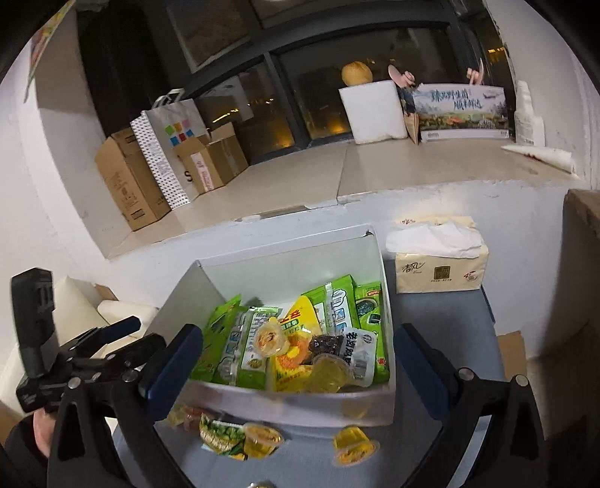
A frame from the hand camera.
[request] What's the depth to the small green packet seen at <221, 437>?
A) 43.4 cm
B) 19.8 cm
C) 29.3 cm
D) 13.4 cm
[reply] B
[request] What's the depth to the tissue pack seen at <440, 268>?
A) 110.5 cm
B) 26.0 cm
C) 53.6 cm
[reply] B
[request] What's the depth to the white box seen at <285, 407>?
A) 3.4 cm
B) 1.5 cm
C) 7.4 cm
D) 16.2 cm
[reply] D
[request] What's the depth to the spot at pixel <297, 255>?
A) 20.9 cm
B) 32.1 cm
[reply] B
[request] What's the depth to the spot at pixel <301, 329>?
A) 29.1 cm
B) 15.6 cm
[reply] A
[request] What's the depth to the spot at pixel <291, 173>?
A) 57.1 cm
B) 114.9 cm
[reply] A
